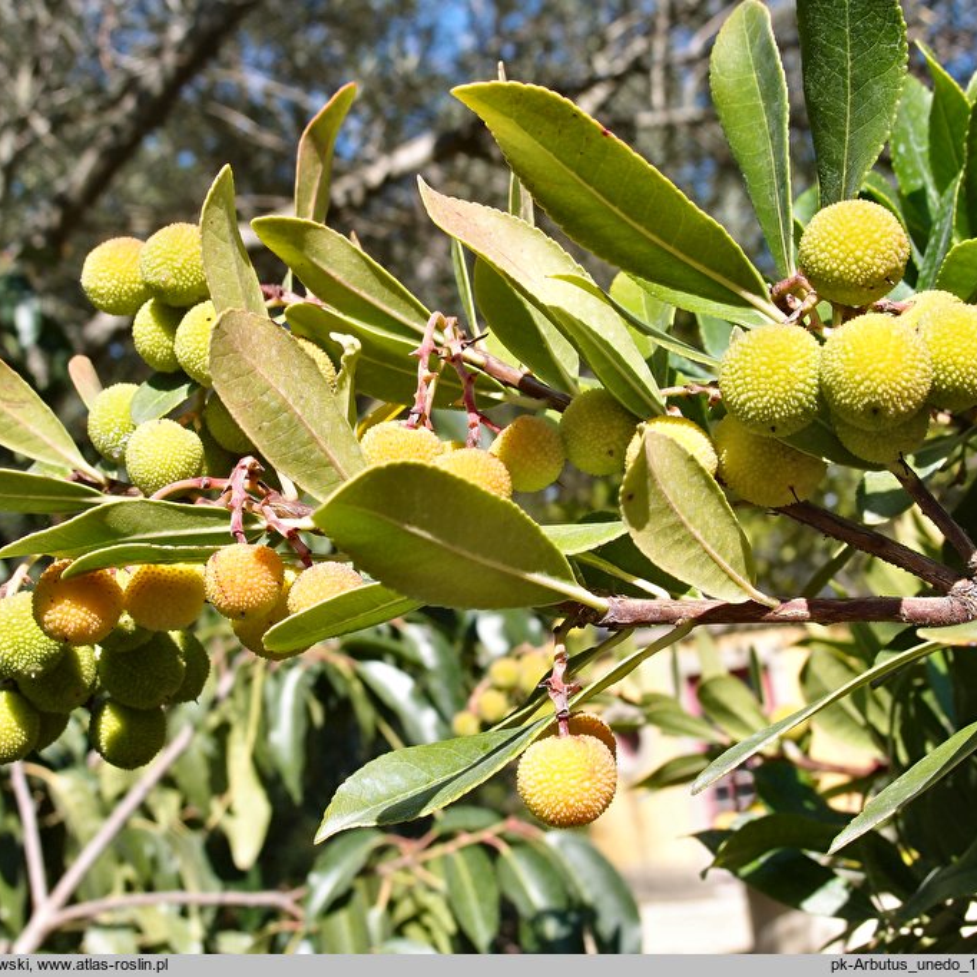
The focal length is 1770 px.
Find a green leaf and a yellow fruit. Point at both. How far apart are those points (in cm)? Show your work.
Green leaf: at (612, 194), depth ≈ 29.6 cm
Yellow fruit: at (876, 371), depth ≈ 27.5 cm
Gap across the image ≈ 5.0 cm
Depth gap = 29.6 - 27.5 = 2.1 cm
Total distance = sqrt(gap across the image^2 + depth gap^2) = sqrt(5.0^2 + 2.1^2) = 5.4 cm
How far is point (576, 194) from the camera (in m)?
0.296
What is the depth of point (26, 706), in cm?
37.3
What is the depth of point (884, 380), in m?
0.275
